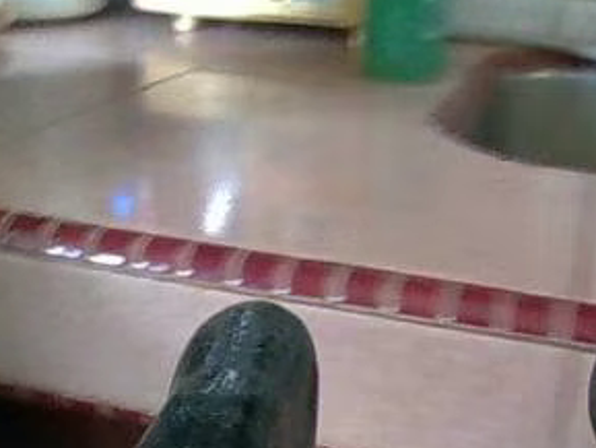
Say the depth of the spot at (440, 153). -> 42.3 centimetres, roughly.
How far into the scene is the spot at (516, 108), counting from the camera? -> It's about 66.9 centimetres away.
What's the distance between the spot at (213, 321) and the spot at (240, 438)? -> My estimate is 3.2 centimetres.
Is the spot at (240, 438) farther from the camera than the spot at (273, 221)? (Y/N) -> N
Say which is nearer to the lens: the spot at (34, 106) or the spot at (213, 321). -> The spot at (213, 321) is nearer.
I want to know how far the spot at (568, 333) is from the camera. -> Roughly 26.1 centimetres from the viewpoint.
